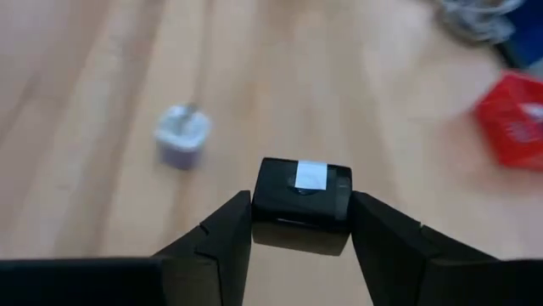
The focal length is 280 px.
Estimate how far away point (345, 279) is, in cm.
19.4
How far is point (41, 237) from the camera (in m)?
0.15
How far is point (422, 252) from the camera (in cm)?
6.0
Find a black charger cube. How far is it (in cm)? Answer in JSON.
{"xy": [304, 188], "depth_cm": 9.9}
